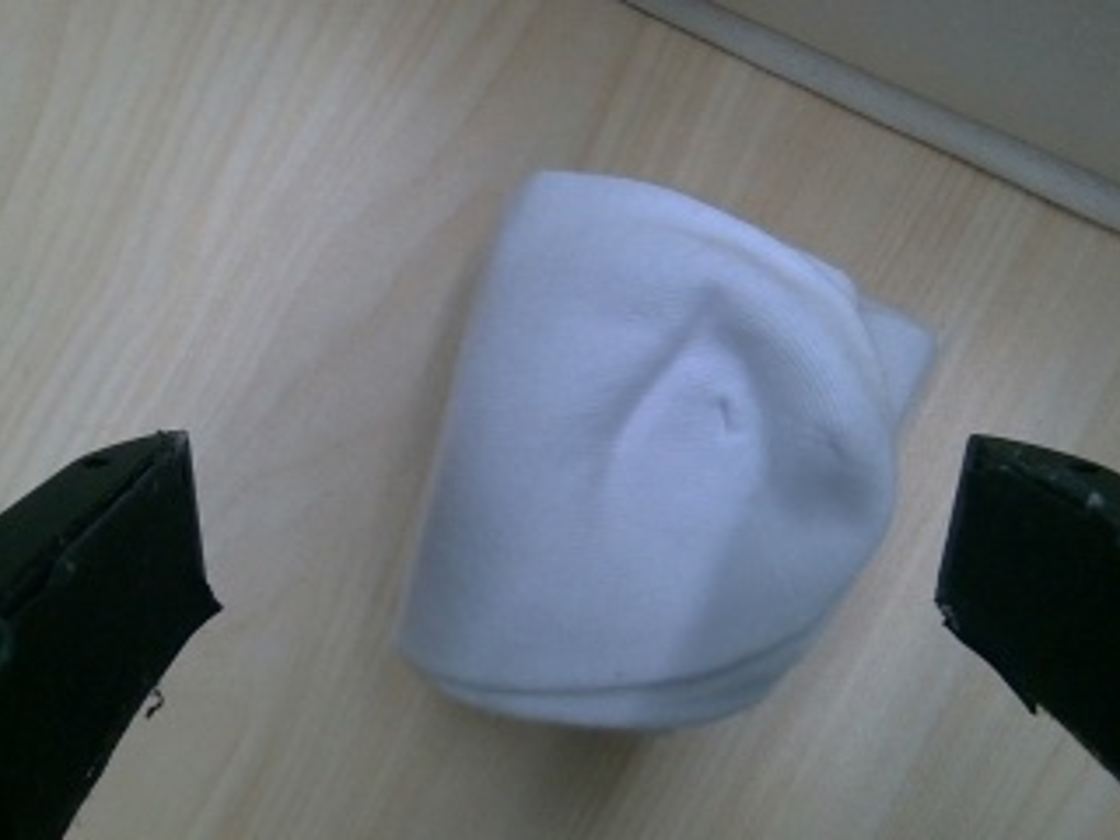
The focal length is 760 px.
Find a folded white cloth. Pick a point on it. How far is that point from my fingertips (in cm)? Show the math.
Where the fingertips would meet: at (565, 470), depth ~ 11.4 cm
Folded white cloth: at (659, 474), depth ~ 12.5 cm
Ahead = object depth - fingertip depth = 12.5 - 11.4 = 1.1 cm
Right of the fingertips ~ 1.6 cm
Down from the fingertips ~ 0.1 cm
Total distance = sqrt(ahead**2 + right**2 + down**2) = sqrt(1.1**2 + 1.6**2 + 0.1**2) = 1.9 cm
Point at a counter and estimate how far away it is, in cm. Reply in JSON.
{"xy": [22, 225], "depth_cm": 18.2}
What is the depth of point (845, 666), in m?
0.155
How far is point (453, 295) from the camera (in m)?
0.170
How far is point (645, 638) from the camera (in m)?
0.121
